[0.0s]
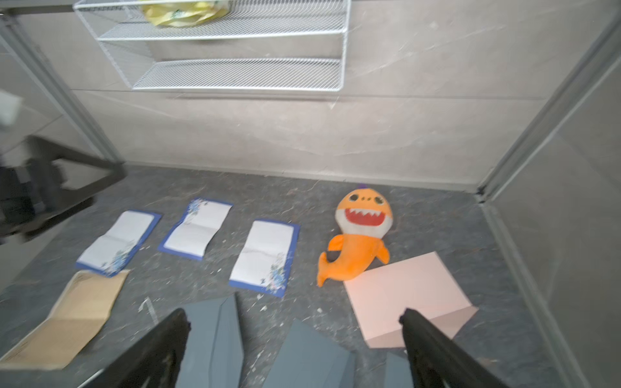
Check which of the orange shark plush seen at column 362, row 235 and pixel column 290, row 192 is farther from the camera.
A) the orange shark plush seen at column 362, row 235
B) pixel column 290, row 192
B
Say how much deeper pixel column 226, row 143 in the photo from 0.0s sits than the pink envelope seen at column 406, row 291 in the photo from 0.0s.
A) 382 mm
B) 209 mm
B
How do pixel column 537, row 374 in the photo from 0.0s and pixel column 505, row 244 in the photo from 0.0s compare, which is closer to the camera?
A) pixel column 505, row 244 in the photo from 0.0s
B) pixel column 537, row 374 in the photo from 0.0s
B
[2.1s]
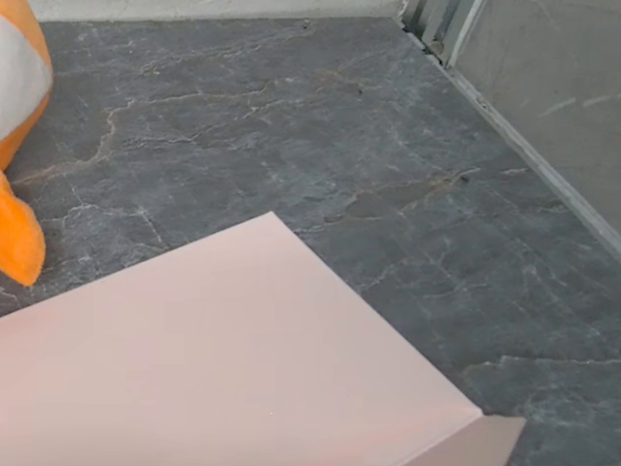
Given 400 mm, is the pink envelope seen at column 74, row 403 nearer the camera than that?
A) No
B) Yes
B
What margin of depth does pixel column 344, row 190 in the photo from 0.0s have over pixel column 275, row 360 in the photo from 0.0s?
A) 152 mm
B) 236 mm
B
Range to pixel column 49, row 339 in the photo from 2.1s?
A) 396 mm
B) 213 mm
B
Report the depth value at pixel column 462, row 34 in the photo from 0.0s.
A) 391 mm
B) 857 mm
A
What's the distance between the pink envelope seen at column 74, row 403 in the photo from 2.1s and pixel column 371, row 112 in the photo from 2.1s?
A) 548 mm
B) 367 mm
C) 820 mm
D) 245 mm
D
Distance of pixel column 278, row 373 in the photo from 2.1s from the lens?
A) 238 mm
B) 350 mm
A
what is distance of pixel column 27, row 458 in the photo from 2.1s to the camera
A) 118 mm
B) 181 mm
B
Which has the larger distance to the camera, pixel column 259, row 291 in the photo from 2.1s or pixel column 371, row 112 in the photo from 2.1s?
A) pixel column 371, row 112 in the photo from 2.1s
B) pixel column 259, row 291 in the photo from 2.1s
A
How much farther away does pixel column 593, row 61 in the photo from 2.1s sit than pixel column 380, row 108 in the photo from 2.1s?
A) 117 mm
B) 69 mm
B
